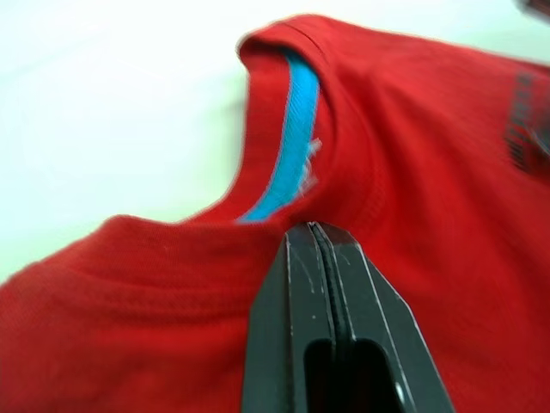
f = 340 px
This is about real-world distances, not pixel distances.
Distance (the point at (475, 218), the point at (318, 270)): 6 centimeters
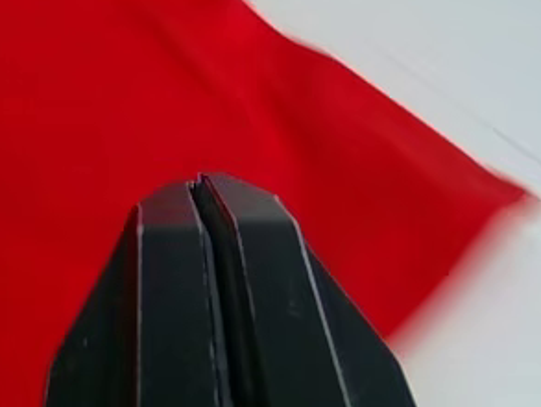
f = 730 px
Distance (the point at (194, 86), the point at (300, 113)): 4 centimeters
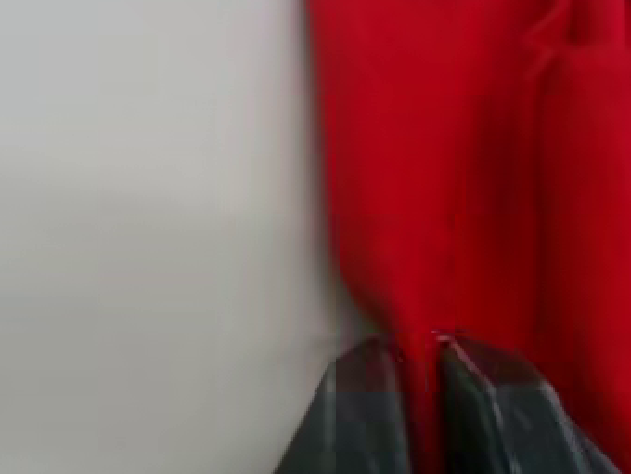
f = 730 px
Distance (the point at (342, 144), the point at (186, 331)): 4 centimeters
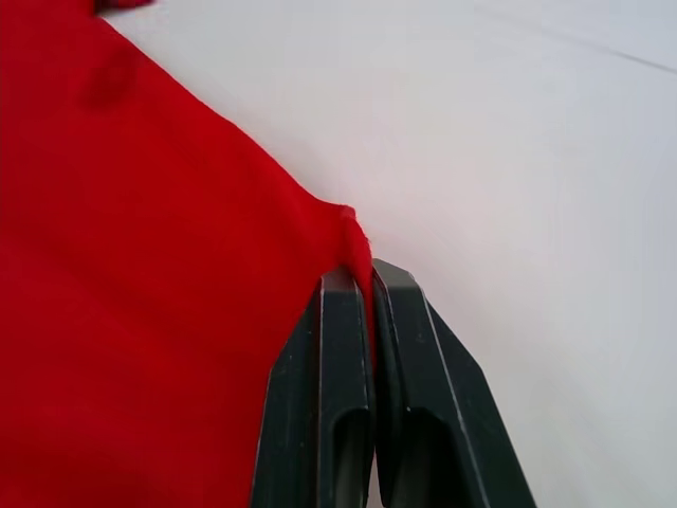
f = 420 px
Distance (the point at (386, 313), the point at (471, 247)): 6 centimeters
